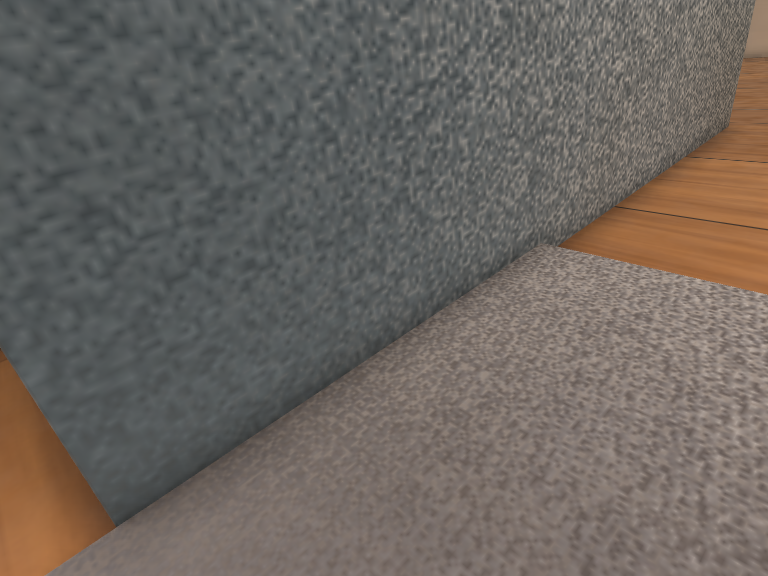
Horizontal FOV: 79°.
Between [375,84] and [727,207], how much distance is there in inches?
21.56

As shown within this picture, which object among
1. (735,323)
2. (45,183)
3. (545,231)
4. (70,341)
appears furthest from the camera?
(545,231)

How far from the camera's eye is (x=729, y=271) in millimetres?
480

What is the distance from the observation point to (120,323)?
0.824ft

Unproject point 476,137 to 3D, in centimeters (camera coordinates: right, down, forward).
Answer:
(8.2, -13.4, 41.3)

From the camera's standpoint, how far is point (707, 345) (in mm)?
354

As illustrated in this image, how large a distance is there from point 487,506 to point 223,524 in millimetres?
153

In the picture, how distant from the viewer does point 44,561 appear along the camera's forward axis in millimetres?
292

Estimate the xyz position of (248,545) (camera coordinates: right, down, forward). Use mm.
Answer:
(-75, 143, 259)

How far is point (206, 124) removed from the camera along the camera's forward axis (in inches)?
9.97

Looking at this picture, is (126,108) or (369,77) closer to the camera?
(126,108)

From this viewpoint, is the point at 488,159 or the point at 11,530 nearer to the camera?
the point at 11,530

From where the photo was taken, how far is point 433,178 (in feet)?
1.278

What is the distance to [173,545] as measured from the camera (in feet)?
0.870

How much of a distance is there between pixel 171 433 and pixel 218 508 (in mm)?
54

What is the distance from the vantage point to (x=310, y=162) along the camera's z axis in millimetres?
304

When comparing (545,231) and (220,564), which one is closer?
(220,564)

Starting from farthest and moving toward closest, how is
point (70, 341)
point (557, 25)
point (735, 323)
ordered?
point (557, 25), point (735, 323), point (70, 341)

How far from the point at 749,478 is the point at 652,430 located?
0.051m

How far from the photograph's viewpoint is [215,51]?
24.6 cm

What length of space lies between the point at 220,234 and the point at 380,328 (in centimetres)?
16.6

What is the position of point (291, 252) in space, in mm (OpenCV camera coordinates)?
(-62, -24, 314)

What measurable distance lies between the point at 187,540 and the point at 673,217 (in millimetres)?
646
